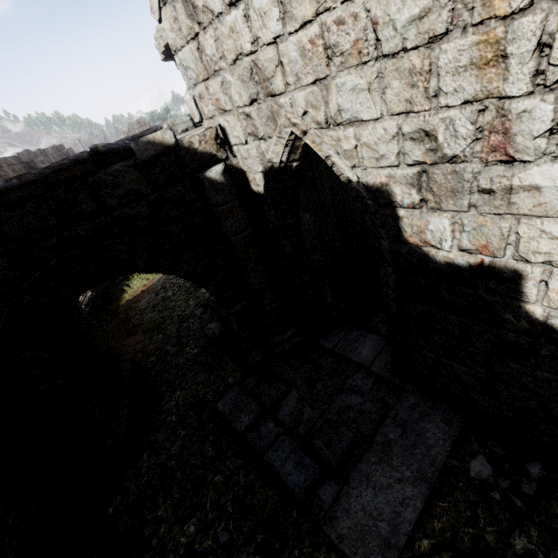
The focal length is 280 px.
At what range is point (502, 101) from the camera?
1.83 meters

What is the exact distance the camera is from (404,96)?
220cm

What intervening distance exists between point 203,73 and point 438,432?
576cm

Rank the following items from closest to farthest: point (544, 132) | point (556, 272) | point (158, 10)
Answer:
point (544, 132), point (556, 272), point (158, 10)

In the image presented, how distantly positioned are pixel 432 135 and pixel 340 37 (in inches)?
43.0

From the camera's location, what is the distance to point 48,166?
11.0ft

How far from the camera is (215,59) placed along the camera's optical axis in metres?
3.35

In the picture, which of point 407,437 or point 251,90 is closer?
point 251,90

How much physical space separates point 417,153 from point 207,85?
2945 mm

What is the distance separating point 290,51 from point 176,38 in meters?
1.98

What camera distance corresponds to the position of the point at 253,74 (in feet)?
10.1

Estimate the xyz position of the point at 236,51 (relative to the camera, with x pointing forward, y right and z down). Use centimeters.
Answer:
(307, -47, -250)

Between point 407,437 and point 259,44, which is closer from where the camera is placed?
point 259,44

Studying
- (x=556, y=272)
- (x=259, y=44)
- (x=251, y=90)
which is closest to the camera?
(x=556, y=272)

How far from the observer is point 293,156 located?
355cm

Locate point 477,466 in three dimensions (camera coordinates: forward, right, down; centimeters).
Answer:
(351, 250, 237)

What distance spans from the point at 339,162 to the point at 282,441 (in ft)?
13.4

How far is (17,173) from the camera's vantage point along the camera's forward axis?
1134 cm

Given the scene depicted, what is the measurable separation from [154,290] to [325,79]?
37.8 feet

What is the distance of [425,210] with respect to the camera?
2629 mm

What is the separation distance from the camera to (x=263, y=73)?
9.81ft

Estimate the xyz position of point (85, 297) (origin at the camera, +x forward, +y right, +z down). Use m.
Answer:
(12.00, -8.31, 0.81)

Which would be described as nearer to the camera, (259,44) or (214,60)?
(259,44)
